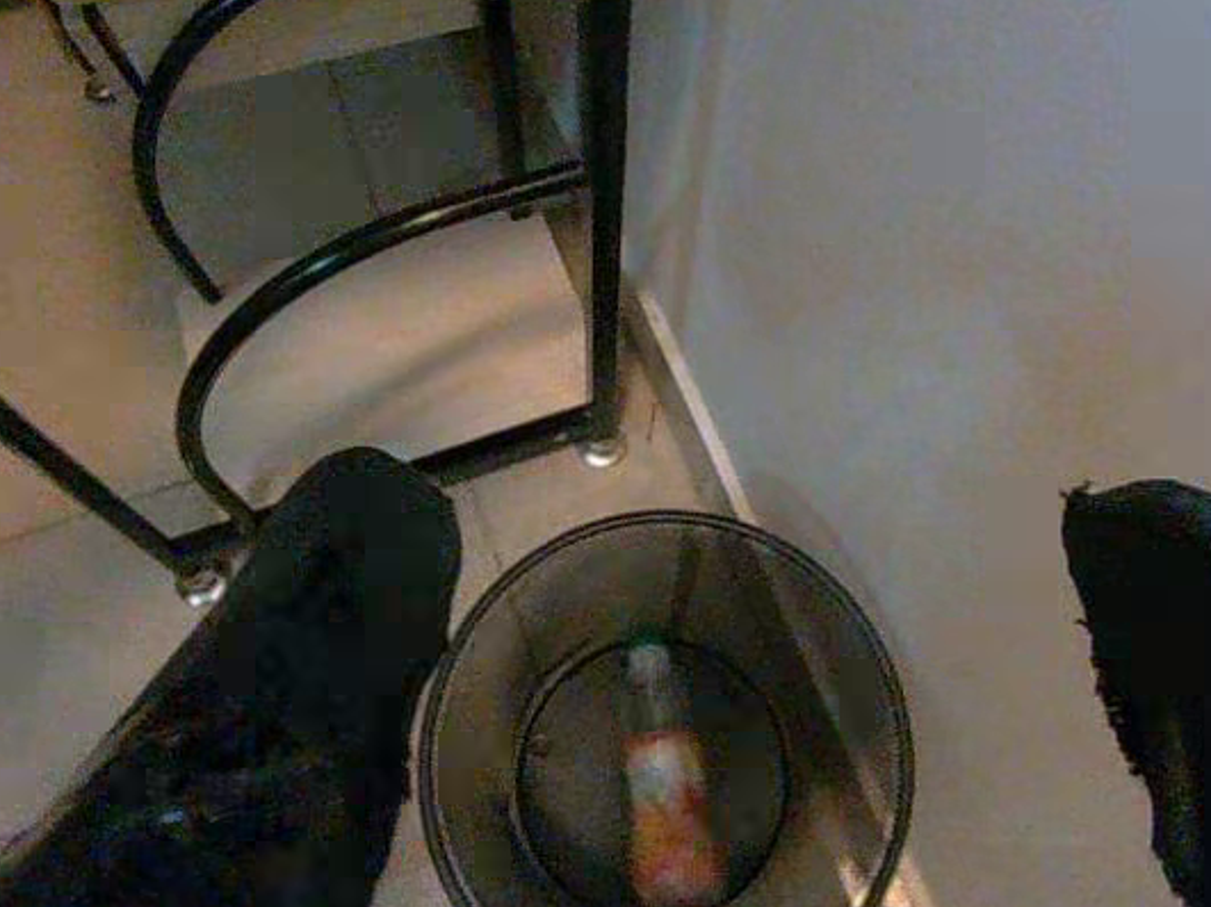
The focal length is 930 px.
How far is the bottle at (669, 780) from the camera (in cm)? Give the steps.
True size: about 5.6 cm
Edges: (628, 783), (705, 779)
Size in pixels = sqrt((705 - 628)^2 + (783 - 779)^2) = 77 px
Distance from the camera = focal length * true size / size in pixels = 930 * 5.6 / 77 = 67.6 cm
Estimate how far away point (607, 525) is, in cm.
54.0
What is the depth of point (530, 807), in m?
0.687
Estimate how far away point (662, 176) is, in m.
0.611
